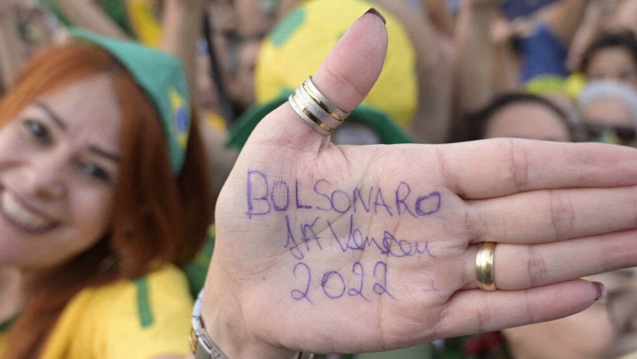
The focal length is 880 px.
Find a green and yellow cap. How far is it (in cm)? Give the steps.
Pixel: (155, 86)
Endpoints: (80, 29), (185, 156)
Apparent size = √((185 - 80)² + (156 - 29)²) = 165 px
Real size ≈ 18.3 cm
Distance from the camera = focal length · real size / apparent size = 880 · 18.3 / 165 = 97.6 cm
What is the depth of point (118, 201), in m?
0.948
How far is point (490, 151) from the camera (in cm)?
59.6
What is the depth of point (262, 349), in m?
0.648
